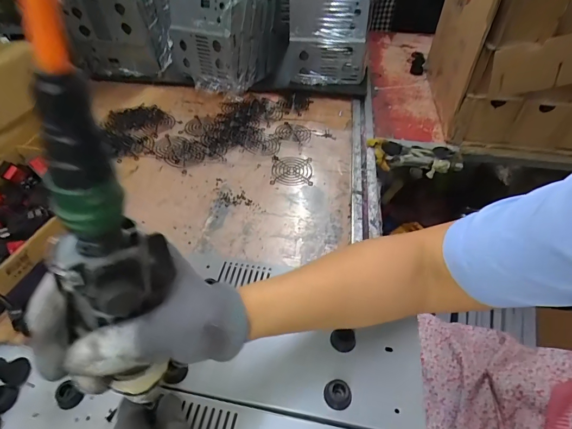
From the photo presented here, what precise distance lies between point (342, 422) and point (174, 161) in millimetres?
441

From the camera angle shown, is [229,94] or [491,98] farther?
[229,94]

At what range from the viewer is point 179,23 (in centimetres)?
64.2

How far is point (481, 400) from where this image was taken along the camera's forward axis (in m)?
0.431

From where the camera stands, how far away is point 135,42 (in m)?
0.662

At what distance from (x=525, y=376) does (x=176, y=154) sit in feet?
1.861

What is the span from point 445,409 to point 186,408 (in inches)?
12.96

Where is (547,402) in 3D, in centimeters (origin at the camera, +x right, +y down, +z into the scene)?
(28.1, 20.2, 37.4)

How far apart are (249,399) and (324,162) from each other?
0.379 metres

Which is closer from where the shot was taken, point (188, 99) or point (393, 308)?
point (393, 308)

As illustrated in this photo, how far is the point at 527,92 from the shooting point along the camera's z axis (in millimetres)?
538

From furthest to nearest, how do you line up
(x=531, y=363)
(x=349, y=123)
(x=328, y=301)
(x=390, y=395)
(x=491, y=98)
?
(x=349, y=123), (x=491, y=98), (x=531, y=363), (x=390, y=395), (x=328, y=301)

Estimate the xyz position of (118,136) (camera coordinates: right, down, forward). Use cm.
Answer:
(-28.3, -13.2, 58.7)

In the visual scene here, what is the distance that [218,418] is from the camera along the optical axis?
0.306 metres

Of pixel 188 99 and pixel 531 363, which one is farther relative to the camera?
pixel 188 99

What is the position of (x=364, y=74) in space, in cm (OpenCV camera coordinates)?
(16.1, -28.7, 71.2)

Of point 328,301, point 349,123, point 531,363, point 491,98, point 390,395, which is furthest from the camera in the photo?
point 349,123

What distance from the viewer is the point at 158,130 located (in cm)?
61.6

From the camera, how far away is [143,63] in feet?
2.314

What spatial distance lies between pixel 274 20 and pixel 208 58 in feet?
0.471

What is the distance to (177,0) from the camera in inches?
24.20

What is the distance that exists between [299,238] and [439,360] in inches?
9.99

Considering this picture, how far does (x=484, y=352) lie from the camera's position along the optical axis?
479 millimetres
